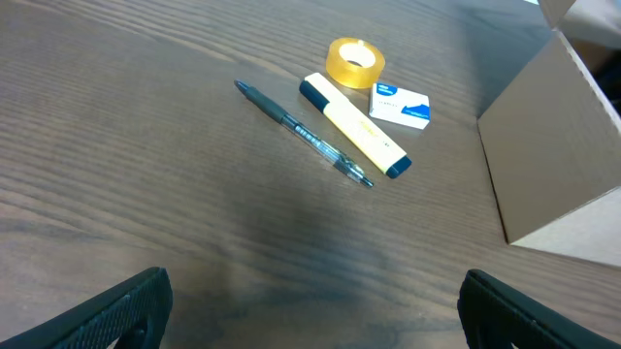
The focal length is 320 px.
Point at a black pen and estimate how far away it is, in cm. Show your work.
Pixel: (333, 154)
Edges: (236, 80), (372, 185)
Size in pixels = √((372 - 236)² + (185 - 80)²) = 172 px
Real size ≈ 14.4 cm
Distance = focal length × real size / size in pixels = 320 × 14.4 / 172 = 26.8 cm
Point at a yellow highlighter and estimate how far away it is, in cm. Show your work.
Pixel: (363, 132)
Edges: (306, 76), (403, 171)
Size in pixels = √((403 - 306)² + (171 - 76)²) = 136 px
Real size ≈ 11.5 cm
Distance = focal length × real size / size in pixels = 320 × 11.5 / 136 = 27.1 cm
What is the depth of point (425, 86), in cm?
32.8
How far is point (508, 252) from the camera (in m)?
0.24
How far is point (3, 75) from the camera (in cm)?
22.9
